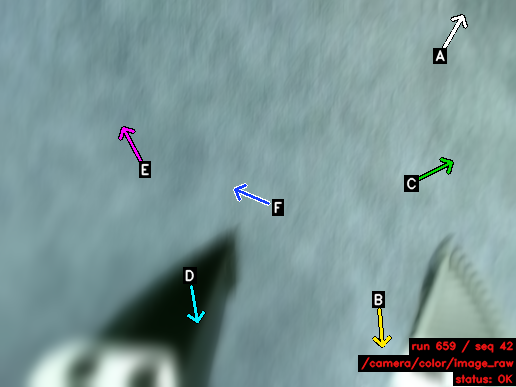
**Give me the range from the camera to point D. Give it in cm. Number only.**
9.0

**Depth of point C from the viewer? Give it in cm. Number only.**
15.6

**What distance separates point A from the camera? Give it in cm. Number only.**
15.4

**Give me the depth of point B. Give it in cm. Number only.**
15.3

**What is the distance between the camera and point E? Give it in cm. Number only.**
15.2

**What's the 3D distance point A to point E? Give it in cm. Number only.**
15.0

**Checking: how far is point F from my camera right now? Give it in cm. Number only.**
15.4

